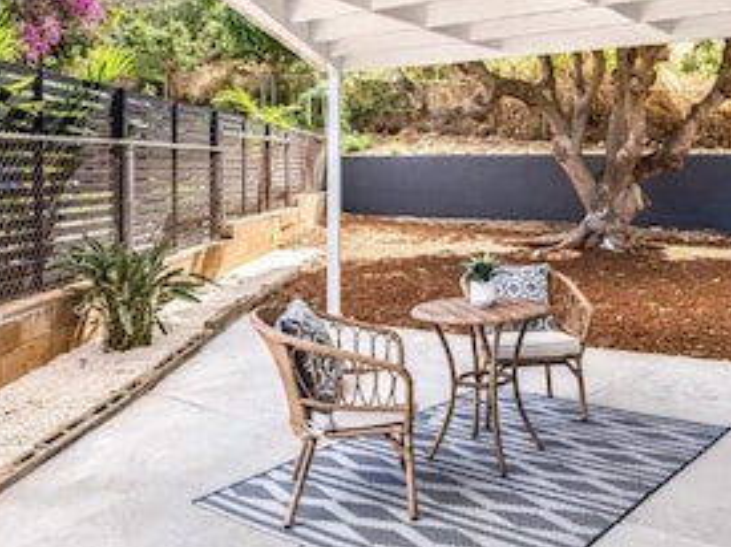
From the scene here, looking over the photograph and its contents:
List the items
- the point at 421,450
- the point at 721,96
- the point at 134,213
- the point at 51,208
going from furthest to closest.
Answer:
the point at 721,96, the point at 134,213, the point at 51,208, the point at 421,450

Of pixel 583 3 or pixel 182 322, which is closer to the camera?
pixel 583 3

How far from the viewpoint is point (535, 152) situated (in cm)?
1618

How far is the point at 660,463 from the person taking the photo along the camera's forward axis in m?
3.56

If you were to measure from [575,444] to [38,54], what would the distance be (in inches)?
383

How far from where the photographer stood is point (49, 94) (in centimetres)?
593

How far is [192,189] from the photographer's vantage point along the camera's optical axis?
8603mm

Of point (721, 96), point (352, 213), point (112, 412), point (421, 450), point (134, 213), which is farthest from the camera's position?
point (352, 213)

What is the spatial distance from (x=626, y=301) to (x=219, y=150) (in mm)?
4529

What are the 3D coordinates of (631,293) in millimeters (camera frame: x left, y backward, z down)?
(-2698, -8262, 204)

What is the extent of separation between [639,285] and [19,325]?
599cm

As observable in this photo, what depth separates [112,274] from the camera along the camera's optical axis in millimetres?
5845

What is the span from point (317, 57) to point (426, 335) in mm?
2278

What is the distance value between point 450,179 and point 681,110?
444cm

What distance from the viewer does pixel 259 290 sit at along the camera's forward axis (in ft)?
26.5

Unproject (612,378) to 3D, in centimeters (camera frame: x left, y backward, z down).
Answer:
(-157, -515, 67)

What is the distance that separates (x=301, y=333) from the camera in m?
3.42

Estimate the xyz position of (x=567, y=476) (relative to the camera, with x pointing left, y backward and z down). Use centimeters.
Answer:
(-86, -347, 87)

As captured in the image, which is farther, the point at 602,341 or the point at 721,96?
the point at 721,96

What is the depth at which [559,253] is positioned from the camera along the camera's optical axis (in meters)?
11.0

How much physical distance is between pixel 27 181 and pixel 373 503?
3407 millimetres

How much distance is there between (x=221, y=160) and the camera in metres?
9.53

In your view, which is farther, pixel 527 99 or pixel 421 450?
pixel 527 99
